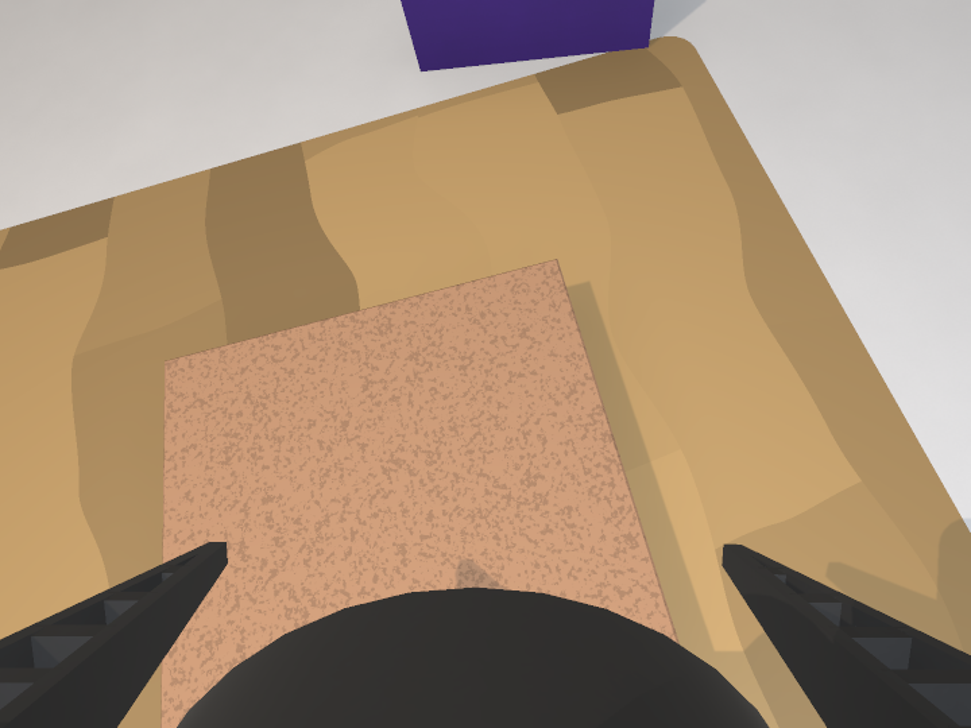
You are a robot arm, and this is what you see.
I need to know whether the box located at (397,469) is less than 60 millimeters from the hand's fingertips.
Nope.
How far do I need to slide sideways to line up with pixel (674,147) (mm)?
From here, 89 millimeters right.
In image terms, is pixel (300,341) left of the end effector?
Yep.
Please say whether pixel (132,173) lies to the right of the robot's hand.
Nope.
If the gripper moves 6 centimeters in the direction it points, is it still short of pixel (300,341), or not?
Yep.
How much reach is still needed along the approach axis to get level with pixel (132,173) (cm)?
Pixel (132,173) is 22.3 centimeters ahead.
